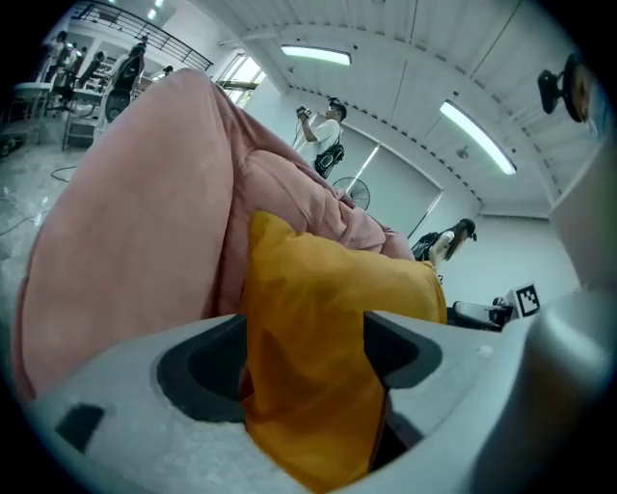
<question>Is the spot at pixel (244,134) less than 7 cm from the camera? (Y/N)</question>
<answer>N</answer>
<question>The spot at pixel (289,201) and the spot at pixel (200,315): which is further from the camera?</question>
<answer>the spot at pixel (289,201)</answer>
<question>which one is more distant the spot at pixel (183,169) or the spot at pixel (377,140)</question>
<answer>the spot at pixel (377,140)</answer>
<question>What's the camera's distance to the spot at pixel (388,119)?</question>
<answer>222.8 cm</answer>
